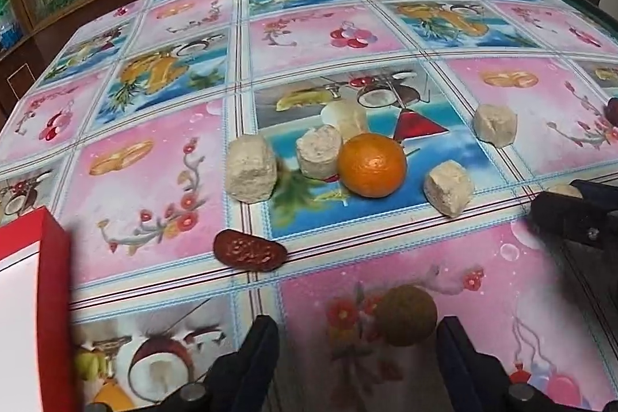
1. For a person standing opposite the camera and facing it, which side of the dark red date at (235, 248) is the orange at (372, 162) on from their point of view, left or right?
Left.
2. In a swap of the dark red date at (235, 248) and the orange at (372, 162), is the dark red date at (235, 248)'s trip across the image toward the right or left?
Right.
3. Suppose you tipped the photo onto its side so its top edge faced right. Which of the dark red date at (235, 248) or the orange at (372, 162) would sit nearer the left edge?
The dark red date.
